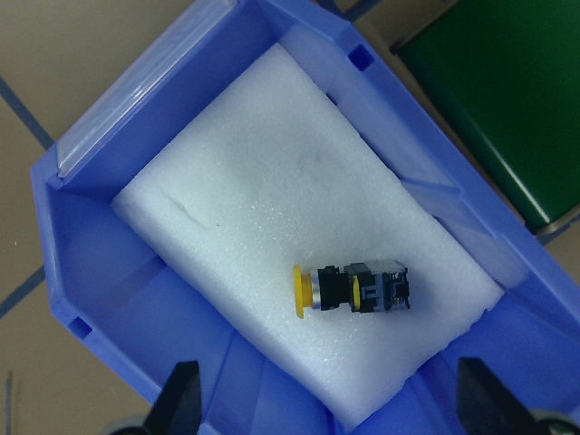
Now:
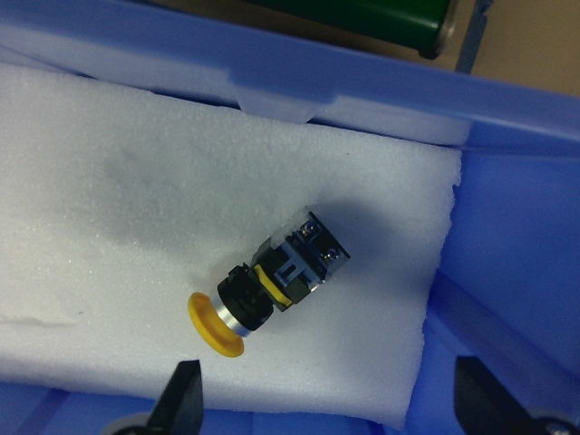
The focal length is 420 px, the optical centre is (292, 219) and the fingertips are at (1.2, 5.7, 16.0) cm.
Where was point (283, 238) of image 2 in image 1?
[381, 272]
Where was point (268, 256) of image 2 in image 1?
[366, 276]
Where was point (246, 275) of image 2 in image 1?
[346, 277]
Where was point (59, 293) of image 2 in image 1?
[214, 204]
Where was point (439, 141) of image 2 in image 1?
[496, 277]
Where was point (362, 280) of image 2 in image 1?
[394, 326]
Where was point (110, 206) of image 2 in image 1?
[284, 178]
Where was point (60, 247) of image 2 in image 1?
[238, 180]
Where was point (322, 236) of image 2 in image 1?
[402, 285]
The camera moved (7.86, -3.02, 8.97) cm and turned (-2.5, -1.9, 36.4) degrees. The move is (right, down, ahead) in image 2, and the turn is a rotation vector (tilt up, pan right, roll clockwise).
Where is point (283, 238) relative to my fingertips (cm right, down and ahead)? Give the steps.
In image 1: (381, 272)
Lens distortion: small
Without the rotation = (381, 272) rotated by (2.5, 1.9, -36.4) degrees = (403, 187)
Shift in x = 403 - 283 = 120 px
Pixels from centre = 403 - 292 = 111 px
Depth = (focal length · move right - pixels from centre · move ahead) / shift = (420 · 7.86 - 111 · 8.97) / 120 = (3301.2 - 995.67) / 120 = 2305.53 / 120 = 19.2 cm
Right of the camera = (x - centre x) · depth / focal length = (283 - 292) · 19.2 / 420 = -0.4 cm
Down from the camera = (y - centre y) · depth / focal length = (238 - 219) · 19.2 / 420 = 0.9 cm
Offset = (right, down, depth) - fingertips = (-0.4, 0.9, 19.2) - (1.2, 5.7, 16.0) = (-1.6, -4.8, 3.2) cm
Is that point where the fingertips would close? no
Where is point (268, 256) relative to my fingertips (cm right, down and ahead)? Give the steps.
In image 1: (366, 276)
Lens distortion: small
Without the rotation = (366, 276) rotated by (2.5, 1.9, -36.4) degrees = (393, 200)
Shift in x = 393 - 268 = 125 px
Pixels from centre = 393 - 292 = 101 px
Depth = (focal length · move right - pixels from centre · move ahead) / shift = (420 · 7.86 - 101 · 8.97) / 125 = (3301.2 - 905.97) / 125 = 2395.23 / 125 = 19.2 cm
Right of the camera = (x - centre x) · depth / focal length = (268 - 292) · 19.2 / 420 = -1.1 cm
Down from the camera = (y - centre y) · depth / focal length = (256 - 219) · 19.2 / 420 = 1.7 cm
Offset = (right, down, depth) - fingertips = (-1.1, 1.7, 19.2) - (1.2, 5.7, 16.0) = (-2.3, -4.0, 3.2) cm
Is that point where the fingertips would close? no
